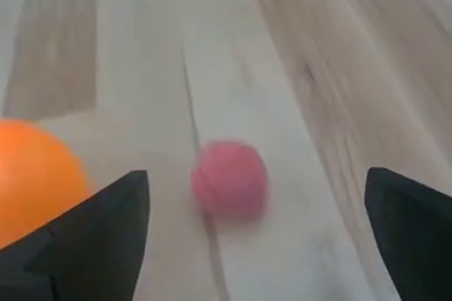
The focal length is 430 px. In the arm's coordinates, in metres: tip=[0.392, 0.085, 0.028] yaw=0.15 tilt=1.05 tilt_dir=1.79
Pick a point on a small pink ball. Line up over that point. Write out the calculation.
Small pink ball: at (230, 183)
Spot straight below the gripper: (265, 247)
Gap right in the image ≈ -0.009 m
Gap up in the image ≈ 0.013 m
Image right, in the arm's axes = (cos(yaw), sin(yaw)) = (cos(0.15), sin(0.15)) = (0.989, 0.149)
Image up, in the arm's axes = (-sin(yaw), cos(yaw)) = (-0.149, 0.989)
Move = gap right · image right + gap up · image up = -0.009 · (0.989, 0.149) + 0.013 · (-0.149, 0.989) = (-0.011, 0.012) m
New position = tip + move = (0.392, 0.085) + (-0.011, 0.012) = (0.381, 0.097) m
Distance to move = √((-0.011)² + 0.012²) = 0.016 m
Lined up before the move (within 0.02 m)? 0.016 < 0.02, so yes
